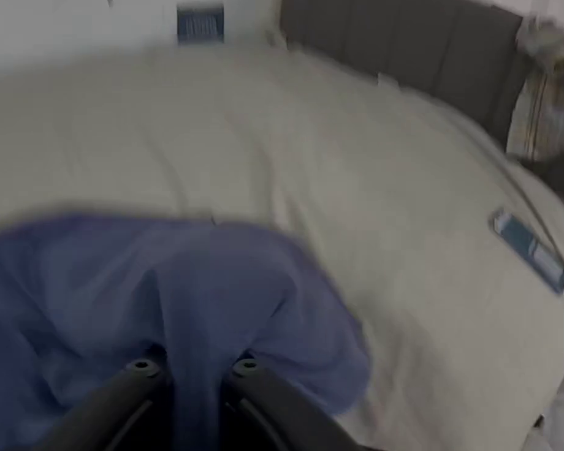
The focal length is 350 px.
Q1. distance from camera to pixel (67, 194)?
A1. About 34.3 cm.

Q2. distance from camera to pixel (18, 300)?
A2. About 21.1 cm.

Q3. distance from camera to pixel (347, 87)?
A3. About 74.9 cm.

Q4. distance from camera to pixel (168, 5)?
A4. About 88.9 cm.

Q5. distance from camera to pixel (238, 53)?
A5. About 86.2 cm.

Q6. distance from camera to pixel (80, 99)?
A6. About 52.2 cm.

